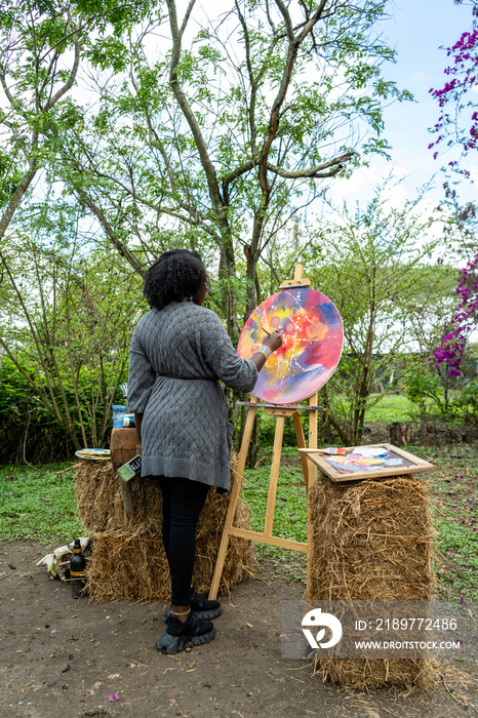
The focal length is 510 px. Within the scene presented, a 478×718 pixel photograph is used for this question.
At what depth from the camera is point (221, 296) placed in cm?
372

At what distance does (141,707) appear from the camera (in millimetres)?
1720

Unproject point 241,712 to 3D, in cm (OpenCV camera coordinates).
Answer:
(1, 118, 169)

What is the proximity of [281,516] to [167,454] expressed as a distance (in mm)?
1910

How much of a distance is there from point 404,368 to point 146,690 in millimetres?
5304

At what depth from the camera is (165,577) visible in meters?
2.51

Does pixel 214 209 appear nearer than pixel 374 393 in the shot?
Yes

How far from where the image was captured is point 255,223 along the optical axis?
4.40m

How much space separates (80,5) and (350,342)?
4.14 meters

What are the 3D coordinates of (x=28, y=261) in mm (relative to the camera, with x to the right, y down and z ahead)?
(-2054, -954, 4930)

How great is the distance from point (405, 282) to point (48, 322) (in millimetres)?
3801

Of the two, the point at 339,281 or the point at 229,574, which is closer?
the point at 229,574

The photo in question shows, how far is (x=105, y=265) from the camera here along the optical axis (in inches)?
190

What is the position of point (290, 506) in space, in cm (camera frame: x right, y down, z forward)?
(41, 116, 398)

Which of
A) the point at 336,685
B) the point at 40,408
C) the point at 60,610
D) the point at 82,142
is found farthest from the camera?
the point at 40,408

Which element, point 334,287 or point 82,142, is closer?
point 82,142

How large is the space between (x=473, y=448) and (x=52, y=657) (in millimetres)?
5319

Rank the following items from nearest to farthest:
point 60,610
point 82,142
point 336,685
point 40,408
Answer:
point 336,685, point 60,610, point 82,142, point 40,408

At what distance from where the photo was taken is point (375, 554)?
5.76ft

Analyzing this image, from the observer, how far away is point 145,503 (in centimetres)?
251

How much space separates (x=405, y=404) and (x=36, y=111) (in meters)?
8.09

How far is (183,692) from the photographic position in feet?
5.88

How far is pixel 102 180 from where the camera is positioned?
388 cm
